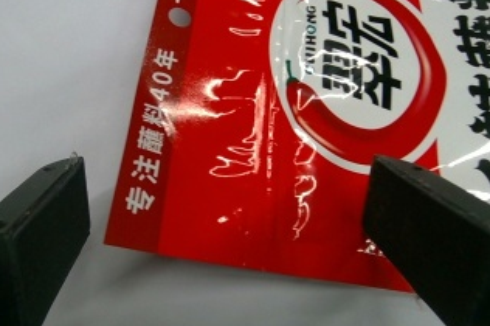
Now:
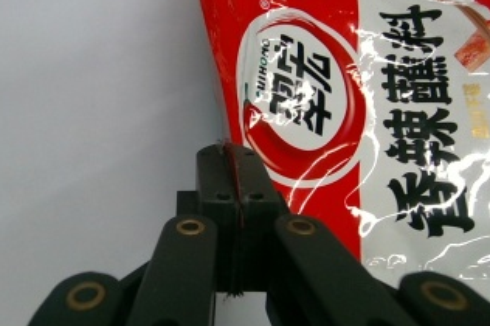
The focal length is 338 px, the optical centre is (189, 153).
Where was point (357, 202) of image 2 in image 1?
hidden
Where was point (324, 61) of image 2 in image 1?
[384, 23]
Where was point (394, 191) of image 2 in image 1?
[486, 174]
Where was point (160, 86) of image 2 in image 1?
hidden
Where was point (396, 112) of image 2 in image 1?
[481, 77]
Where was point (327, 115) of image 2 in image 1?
[396, 84]
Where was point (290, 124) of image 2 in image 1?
[350, 100]
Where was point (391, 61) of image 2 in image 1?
[463, 22]
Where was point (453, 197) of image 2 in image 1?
out of view
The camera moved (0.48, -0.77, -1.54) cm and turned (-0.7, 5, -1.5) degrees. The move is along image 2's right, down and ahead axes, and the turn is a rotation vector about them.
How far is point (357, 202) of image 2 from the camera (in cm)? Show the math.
Match in image 1: hidden, so can't triangulate
Depth: about 12.9 cm
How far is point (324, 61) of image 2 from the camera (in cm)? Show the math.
Match in image 1: (384, 23)
Lens distortion: small
Without the rotation = (384, 23) rotated by (0.7, -5, 1.5) degrees = (350, 29)
Disparity in y = 29 - 61 = -32 px
Pixels from centre = 29 - 153 = -124 px
Depth = (focal length * move down - pixels from centre * move ahead) / disparity = (338 * (-0.77) - (-124) * (-1.54)) / (-32) = (-260.26 - 190.96) / (-32) = -451.22 / (-32) = 14.1 cm
